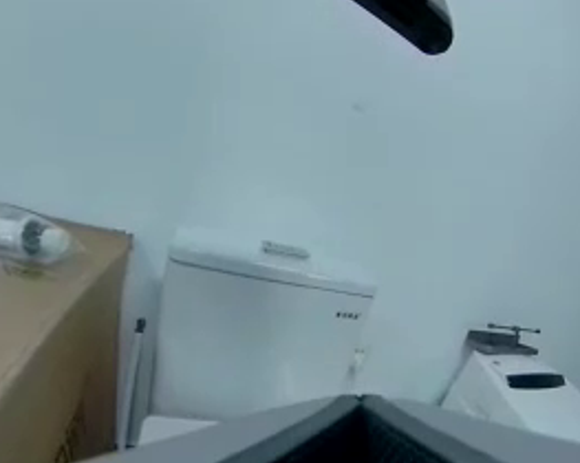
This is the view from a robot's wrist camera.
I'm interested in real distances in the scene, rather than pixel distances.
est. distance the spot at pixel x=157, y=283 to the spot at pixel x=578, y=248 - 1421mm.
the spot at pixel x=457, y=382 depth from viewpoint - 907mm.
depth difference (the spot at pixel x=572, y=137 farther than the spot at pixel x=298, y=228) - 119mm.
